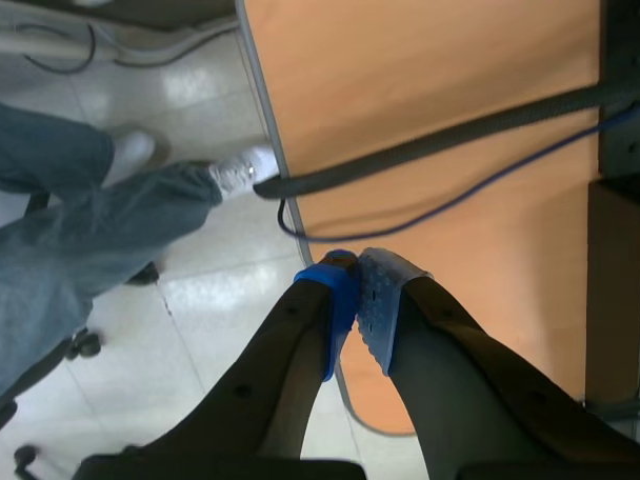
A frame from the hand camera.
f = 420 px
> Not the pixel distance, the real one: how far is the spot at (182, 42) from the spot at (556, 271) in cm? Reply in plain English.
About 98.2 centimetres apart.
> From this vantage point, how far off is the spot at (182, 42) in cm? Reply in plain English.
Close to 100.5 centimetres.
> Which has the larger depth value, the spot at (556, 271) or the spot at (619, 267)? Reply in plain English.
The spot at (556, 271) is deeper.
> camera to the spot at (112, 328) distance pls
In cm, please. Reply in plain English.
About 133.3 centimetres.
